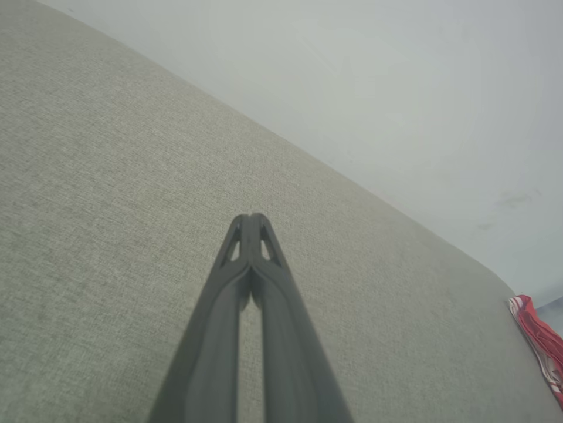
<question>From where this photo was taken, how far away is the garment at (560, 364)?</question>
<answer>It's roughly 16.6 inches from the lens.</answer>
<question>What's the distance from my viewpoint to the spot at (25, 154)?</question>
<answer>Approximately 7.2 inches.</answer>
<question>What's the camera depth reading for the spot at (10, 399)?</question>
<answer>It's roughly 4.6 inches from the lens.</answer>
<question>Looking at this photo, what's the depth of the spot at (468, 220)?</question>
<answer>Somewhere near 31.8 inches.</answer>
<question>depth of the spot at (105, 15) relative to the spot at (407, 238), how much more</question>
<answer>Approximately 2.8 inches.</answer>
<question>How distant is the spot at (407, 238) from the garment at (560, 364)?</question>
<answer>approx 11.2 inches</answer>
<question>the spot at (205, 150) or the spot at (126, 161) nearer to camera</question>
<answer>That would be the spot at (126, 161).</answer>
